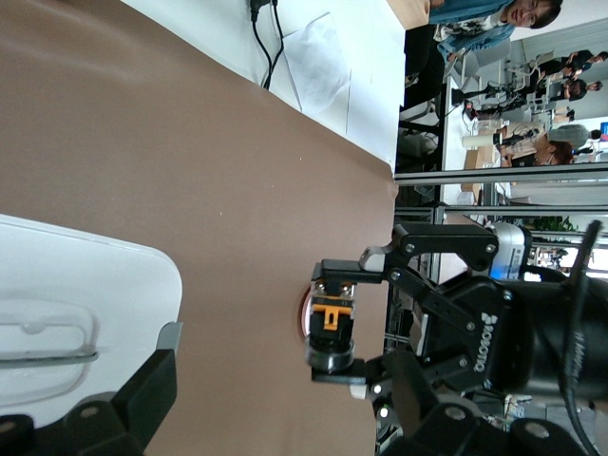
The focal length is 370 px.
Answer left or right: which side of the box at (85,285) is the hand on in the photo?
Right.
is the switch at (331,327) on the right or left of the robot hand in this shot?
Right.
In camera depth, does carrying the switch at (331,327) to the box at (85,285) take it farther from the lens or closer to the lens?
Farther.
